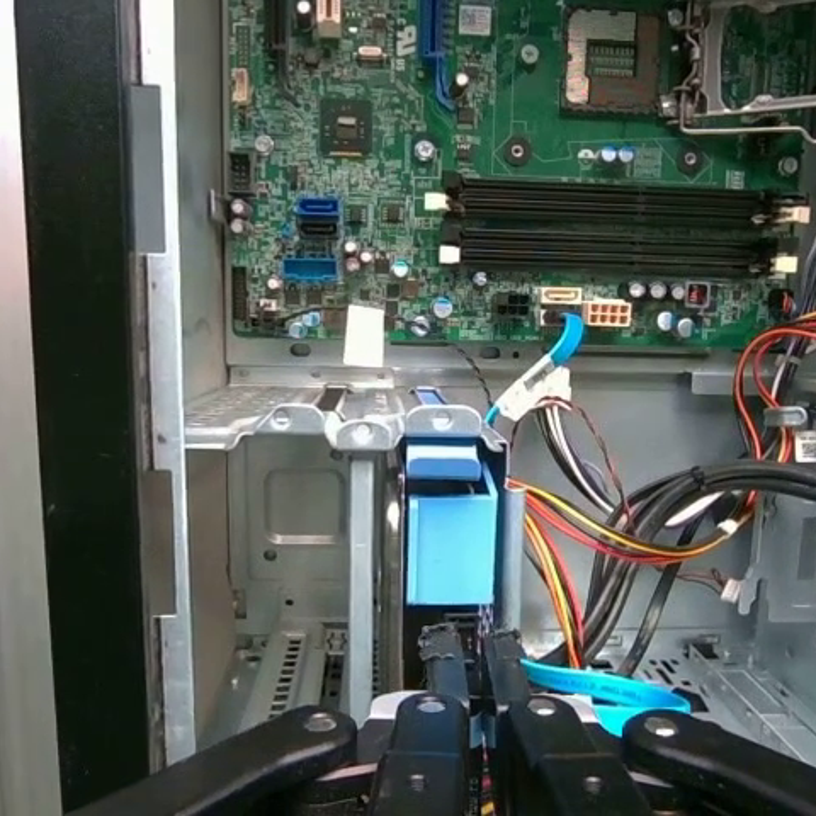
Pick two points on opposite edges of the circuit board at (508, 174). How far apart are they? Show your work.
True span ≈ 24.5 cm
Edges: (230, 174), (798, 174)
Apparent span = 798 − 230 = 568 px
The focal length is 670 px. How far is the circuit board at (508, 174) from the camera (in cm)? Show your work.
Depth = focal length × true span / apparent span = 670 × 24.5 / 568 = 28.9 cm
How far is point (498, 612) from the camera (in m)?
0.170
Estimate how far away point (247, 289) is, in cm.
28.6
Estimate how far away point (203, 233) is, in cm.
25.6
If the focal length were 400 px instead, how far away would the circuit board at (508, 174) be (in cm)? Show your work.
Depth = focal length × true span / apparent span = 400 × 24.5 / 568 = 17.3 cm
